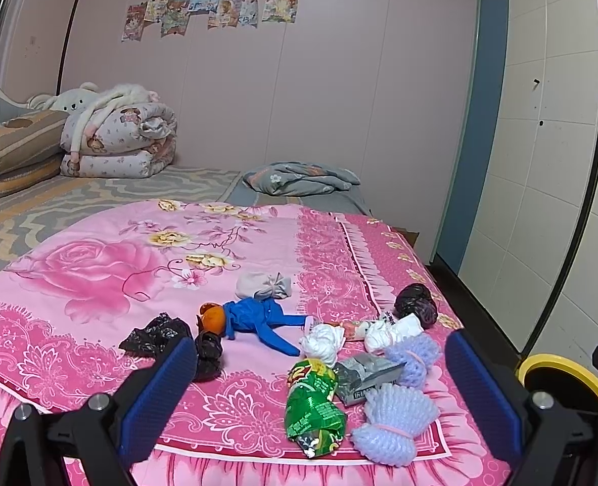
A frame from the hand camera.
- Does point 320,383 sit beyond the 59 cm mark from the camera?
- no
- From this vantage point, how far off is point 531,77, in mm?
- 996 mm, roughly.
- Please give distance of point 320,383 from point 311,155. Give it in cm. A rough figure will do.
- roughly 172 cm
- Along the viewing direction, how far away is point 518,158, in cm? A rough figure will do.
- The depth is 115 cm.
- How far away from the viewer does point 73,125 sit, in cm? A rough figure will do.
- 126 cm.
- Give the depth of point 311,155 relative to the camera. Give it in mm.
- Roughly 1861 mm.
